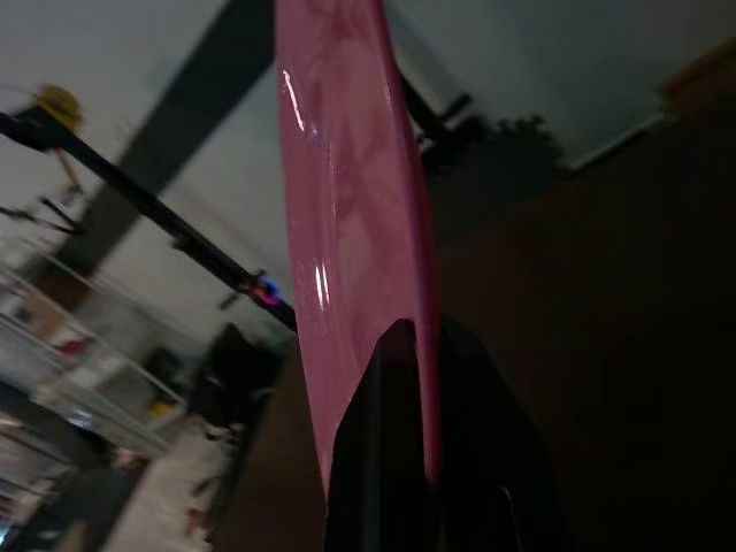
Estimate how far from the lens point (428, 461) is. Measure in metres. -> 0.069 m
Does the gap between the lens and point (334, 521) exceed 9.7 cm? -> No
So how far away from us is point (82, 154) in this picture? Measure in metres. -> 1.306 m
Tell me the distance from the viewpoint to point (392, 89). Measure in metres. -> 0.081 m
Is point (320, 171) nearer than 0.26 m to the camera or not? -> Yes
